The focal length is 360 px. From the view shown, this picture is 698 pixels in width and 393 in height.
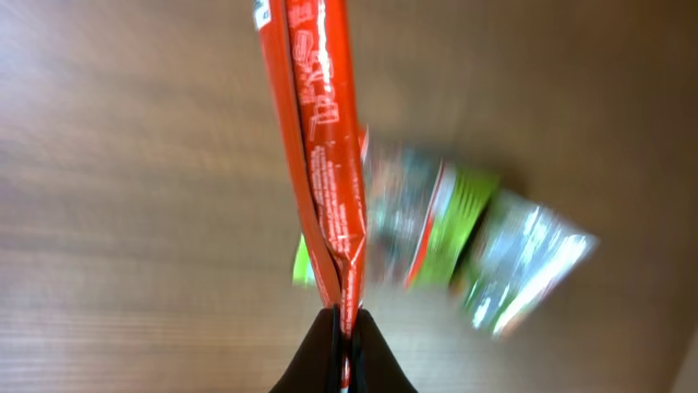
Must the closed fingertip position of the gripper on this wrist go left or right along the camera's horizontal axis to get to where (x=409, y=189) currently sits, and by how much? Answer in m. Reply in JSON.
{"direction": "right", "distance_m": 0.054}

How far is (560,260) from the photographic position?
29.3 cm

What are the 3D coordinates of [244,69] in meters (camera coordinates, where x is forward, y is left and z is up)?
(0.274, 0.078, 0.098)

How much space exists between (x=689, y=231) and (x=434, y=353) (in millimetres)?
396

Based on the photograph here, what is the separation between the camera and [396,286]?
353 mm

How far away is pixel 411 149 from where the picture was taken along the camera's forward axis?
1.078 ft

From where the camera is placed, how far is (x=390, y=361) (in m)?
0.065

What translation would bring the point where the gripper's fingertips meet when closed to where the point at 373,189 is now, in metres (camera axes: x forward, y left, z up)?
(0.204, -0.024, 0.040)

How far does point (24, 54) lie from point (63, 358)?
0.744 feet

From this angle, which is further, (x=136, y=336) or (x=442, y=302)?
(x=442, y=302)

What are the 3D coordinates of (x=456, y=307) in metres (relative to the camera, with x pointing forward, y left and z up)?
(0.381, -0.119, -0.121)

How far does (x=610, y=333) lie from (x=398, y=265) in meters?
0.364

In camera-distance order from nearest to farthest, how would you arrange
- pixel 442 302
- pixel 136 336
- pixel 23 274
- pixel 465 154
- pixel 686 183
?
pixel 23 274
pixel 136 336
pixel 465 154
pixel 442 302
pixel 686 183

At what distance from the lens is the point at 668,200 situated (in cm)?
44.7

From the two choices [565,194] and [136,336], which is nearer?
[136,336]

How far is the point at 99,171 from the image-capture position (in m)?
0.258

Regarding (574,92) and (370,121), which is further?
(574,92)

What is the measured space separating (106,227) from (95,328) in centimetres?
8.4

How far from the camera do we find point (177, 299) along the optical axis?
0.961 feet

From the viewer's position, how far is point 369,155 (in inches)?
12.22

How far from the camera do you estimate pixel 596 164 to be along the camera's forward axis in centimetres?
40.0

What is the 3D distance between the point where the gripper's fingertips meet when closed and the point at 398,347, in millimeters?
306

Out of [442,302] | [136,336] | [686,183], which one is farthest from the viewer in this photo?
[686,183]

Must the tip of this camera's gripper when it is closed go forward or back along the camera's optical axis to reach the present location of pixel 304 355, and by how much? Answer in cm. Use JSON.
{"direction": "back", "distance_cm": 2.8}

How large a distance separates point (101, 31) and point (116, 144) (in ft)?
0.256

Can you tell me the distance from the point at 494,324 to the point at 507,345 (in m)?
0.130

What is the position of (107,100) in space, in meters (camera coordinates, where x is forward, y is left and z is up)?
(0.251, 0.171, 0.068)
